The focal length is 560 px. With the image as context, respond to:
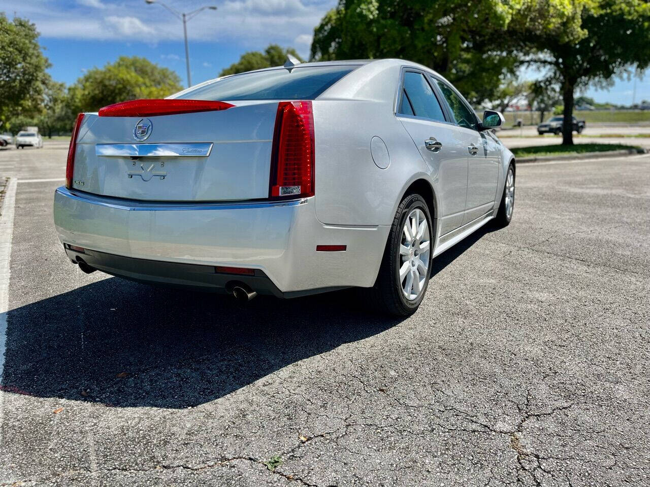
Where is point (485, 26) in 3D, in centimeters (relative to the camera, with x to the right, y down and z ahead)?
(526, -712, 1819)

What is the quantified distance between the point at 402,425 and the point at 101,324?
2.14 metres

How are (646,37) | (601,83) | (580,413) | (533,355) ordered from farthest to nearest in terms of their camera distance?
(601,83)
(646,37)
(533,355)
(580,413)

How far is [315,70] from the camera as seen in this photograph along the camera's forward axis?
3734 millimetres

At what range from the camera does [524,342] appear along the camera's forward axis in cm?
324

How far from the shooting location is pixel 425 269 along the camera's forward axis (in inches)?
149

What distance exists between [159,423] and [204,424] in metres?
0.20

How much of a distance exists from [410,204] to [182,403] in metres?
1.78

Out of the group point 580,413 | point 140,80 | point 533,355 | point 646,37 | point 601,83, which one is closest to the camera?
point 580,413

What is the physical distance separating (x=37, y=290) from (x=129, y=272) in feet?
5.44

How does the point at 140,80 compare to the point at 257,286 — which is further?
the point at 140,80

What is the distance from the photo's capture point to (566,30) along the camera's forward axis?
1875 centimetres

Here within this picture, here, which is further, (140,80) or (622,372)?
(140,80)

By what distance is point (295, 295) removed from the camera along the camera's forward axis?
9.62 feet

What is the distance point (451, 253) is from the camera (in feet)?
17.6

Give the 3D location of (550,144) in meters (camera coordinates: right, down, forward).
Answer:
(10.18, -4.46, 25.08)

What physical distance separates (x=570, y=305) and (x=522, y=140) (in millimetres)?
33565

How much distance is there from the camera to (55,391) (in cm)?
271

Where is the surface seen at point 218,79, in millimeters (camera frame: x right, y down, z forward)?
(-826, -1265, 4293)

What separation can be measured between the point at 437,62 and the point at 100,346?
18.8 metres

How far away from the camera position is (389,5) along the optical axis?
58.1ft

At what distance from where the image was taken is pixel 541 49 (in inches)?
826
